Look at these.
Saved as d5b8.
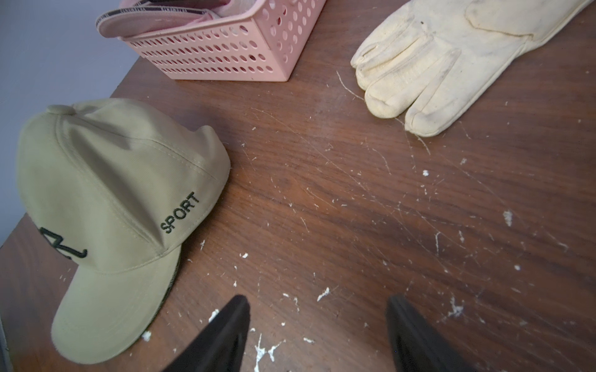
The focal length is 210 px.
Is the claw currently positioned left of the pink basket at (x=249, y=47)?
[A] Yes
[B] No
[B] No
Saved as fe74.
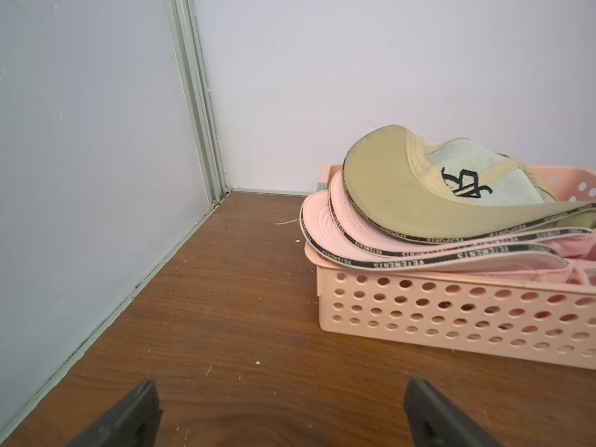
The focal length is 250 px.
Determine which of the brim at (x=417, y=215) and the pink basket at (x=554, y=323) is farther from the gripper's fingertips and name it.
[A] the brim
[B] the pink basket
[B] the pink basket
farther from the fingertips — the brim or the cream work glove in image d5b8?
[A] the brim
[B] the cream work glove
[A] the brim
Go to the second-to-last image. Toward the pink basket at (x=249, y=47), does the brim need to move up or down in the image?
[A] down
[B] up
[B] up
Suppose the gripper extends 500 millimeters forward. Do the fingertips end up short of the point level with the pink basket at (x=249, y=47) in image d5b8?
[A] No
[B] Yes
[A] No
